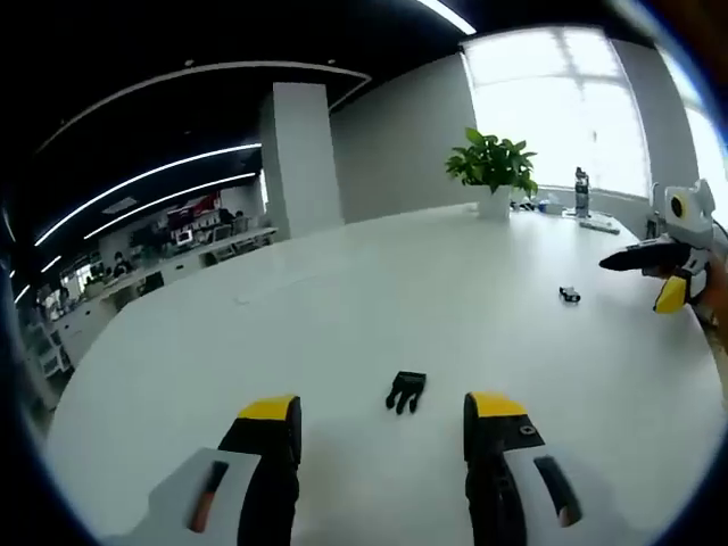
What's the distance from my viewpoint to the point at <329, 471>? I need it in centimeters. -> 9.4 centimeters.
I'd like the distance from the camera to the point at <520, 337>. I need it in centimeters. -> 16.9 centimeters.
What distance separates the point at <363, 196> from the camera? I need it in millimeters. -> 3451 millimeters.
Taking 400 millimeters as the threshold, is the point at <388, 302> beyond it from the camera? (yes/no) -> No.
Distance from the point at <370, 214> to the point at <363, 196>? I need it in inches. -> 12.0 inches.
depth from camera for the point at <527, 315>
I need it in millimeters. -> 194 millimeters.
